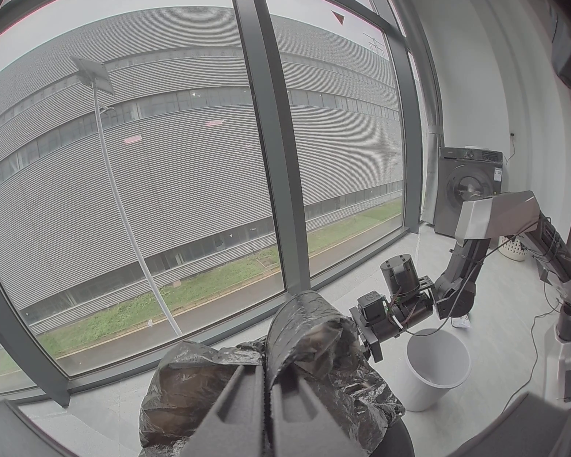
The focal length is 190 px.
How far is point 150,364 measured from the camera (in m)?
0.562

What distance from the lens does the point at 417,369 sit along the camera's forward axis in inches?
15.20

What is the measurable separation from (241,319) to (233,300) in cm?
10.4

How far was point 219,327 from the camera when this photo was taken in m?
0.806

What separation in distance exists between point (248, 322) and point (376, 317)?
0.719m

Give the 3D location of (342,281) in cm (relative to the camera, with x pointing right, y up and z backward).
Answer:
(38.5, -34.3, -122.1)

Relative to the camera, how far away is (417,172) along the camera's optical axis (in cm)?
149.4

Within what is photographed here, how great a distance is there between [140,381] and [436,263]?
1.962m

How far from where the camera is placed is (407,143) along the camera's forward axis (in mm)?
1422

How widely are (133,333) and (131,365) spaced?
15.0 centimetres

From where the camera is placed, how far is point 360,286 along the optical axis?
114.7cm

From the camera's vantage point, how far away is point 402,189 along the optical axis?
1.605m

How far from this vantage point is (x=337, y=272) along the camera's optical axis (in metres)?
1.234

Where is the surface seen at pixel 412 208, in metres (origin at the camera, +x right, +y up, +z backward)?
(1.215, 0.209, -1.652)

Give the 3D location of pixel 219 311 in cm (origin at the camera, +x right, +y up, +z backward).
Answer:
(-32.5, -41.0, -85.3)

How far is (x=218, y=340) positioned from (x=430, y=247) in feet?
5.850

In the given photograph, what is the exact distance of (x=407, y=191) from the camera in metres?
1.599
